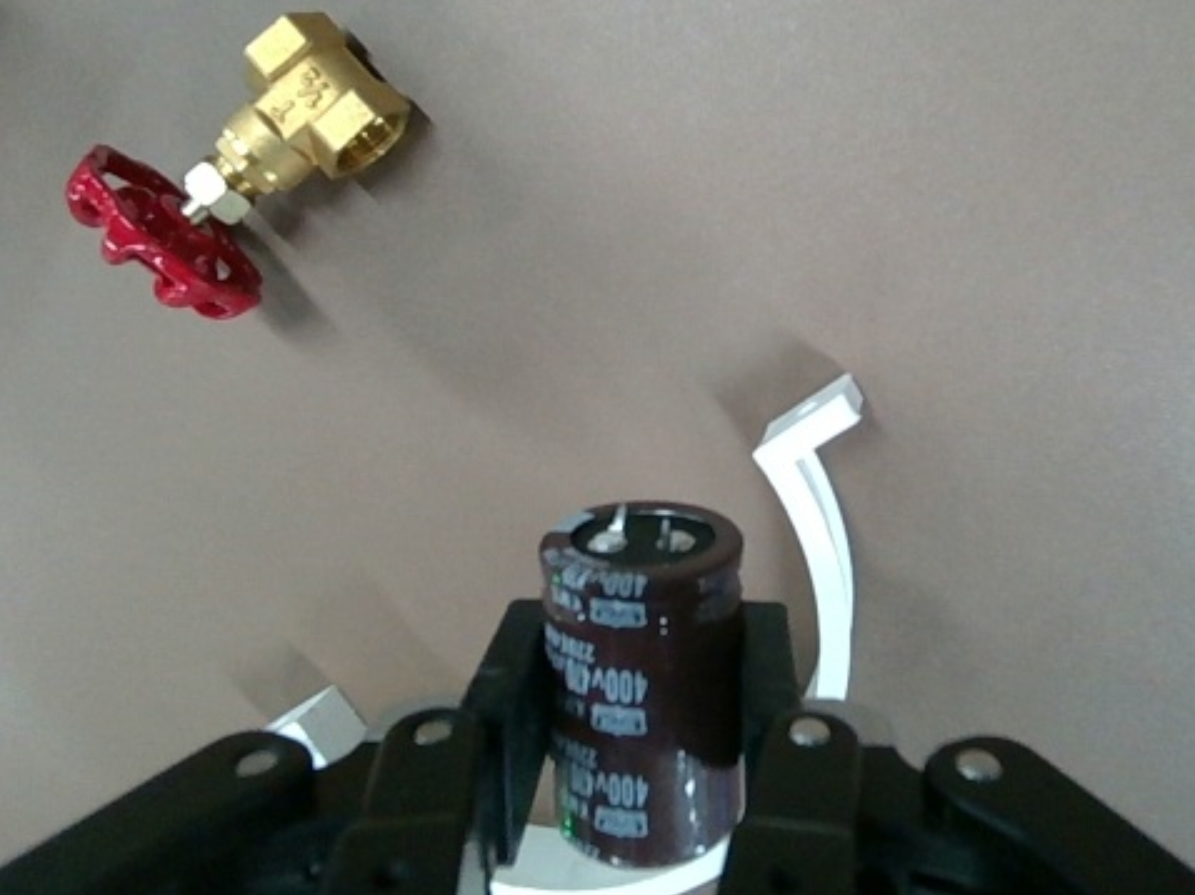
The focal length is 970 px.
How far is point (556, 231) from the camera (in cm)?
25.1
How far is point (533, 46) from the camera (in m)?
0.244
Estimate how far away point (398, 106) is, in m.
0.241
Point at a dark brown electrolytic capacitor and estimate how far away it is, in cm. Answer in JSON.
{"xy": [641, 678], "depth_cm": 13.2}
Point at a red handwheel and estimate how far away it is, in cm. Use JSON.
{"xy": [143, 226], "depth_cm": 22.2}
